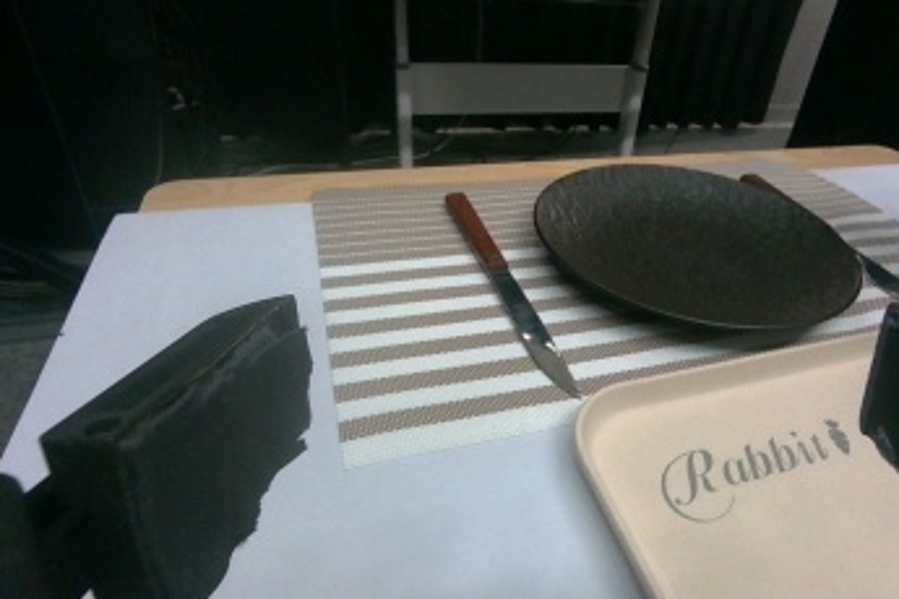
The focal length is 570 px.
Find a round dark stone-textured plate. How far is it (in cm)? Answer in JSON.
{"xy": [694, 246], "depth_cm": 38.1}
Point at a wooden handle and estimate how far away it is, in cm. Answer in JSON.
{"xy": [459, 209], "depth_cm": 39.1}
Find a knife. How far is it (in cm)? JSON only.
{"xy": [532, 332], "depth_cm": 30.0}
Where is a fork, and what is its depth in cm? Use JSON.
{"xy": [897, 290], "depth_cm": 37.4}
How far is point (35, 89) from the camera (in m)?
1.083
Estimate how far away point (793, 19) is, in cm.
256.7
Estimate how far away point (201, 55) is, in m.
1.652
